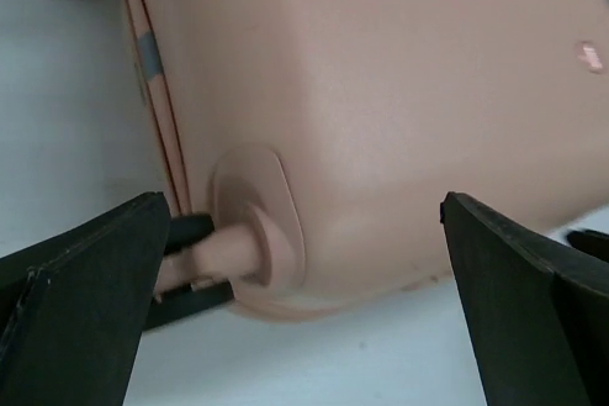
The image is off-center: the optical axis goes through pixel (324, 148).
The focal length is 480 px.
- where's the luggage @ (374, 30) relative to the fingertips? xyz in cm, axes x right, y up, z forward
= (3.5, 8.4, 12.8)
